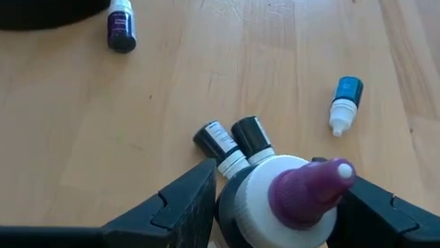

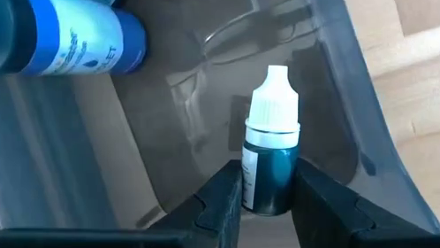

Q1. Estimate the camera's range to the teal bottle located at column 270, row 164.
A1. 8.9 cm

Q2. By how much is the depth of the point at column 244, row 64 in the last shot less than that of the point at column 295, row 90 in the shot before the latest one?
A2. 7.1 cm

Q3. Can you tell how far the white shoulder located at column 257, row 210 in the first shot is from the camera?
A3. 7.5 cm

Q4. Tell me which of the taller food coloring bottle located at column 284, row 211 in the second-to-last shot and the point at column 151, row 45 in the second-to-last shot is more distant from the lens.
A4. the point at column 151, row 45 in the second-to-last shot

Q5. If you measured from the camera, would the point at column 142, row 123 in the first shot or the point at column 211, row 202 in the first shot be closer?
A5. the point at column 211, row 202 in the first shot

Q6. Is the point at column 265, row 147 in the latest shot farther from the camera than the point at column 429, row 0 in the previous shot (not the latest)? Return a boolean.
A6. false

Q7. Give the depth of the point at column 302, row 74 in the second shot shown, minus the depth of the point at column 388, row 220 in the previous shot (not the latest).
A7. 8.1 cm

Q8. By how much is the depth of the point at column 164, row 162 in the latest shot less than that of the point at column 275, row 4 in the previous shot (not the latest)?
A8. 8.8 cm

